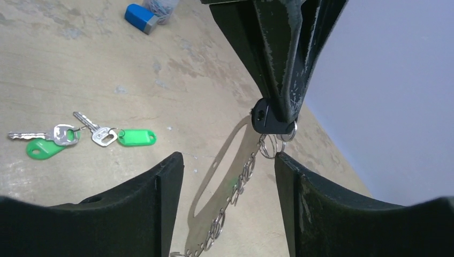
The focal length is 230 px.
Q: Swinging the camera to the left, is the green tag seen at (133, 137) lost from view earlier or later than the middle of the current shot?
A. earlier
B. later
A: B. later
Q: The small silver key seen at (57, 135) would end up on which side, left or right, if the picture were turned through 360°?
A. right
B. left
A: B. left
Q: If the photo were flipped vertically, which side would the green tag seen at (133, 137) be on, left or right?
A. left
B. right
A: A. left
